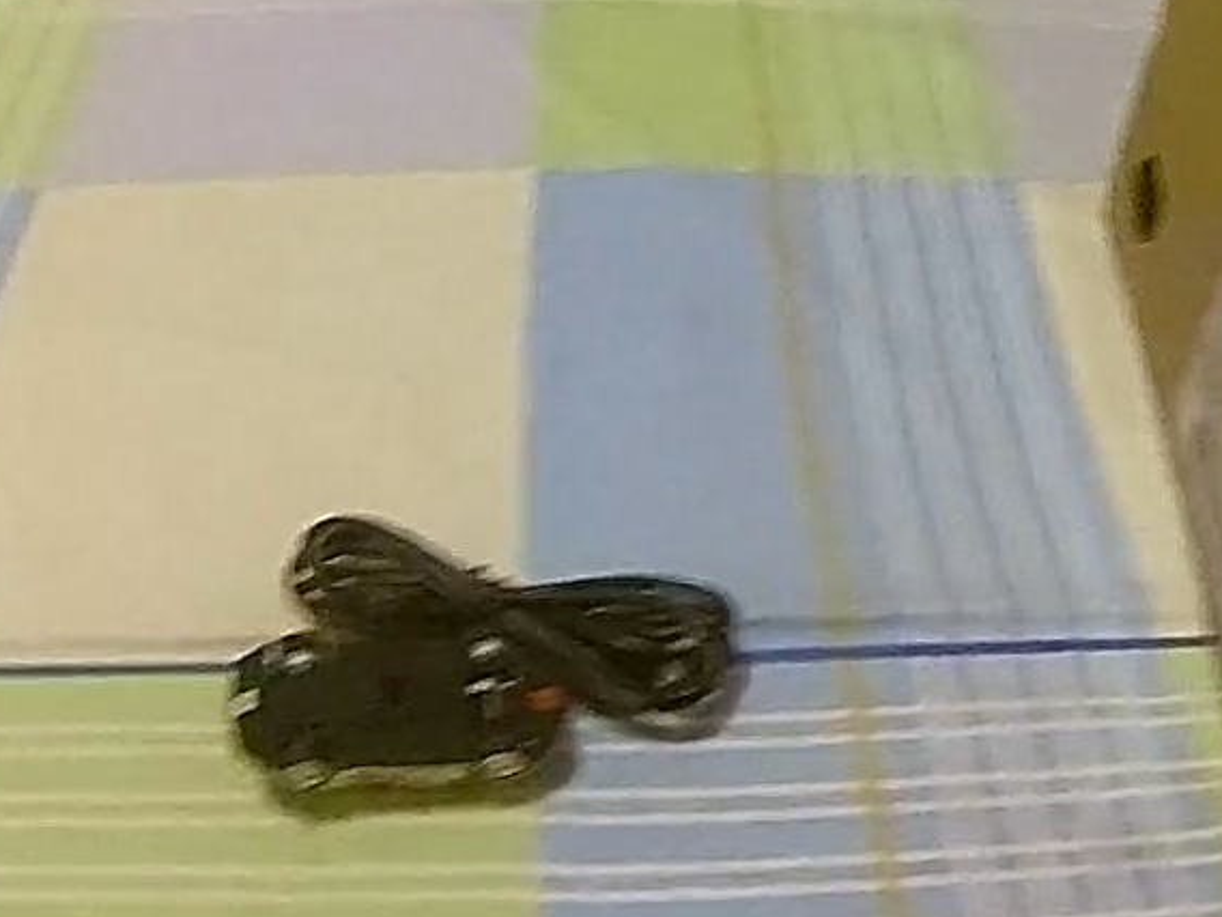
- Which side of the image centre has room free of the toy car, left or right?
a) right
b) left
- a) right
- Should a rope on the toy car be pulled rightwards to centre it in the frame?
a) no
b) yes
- b) yes
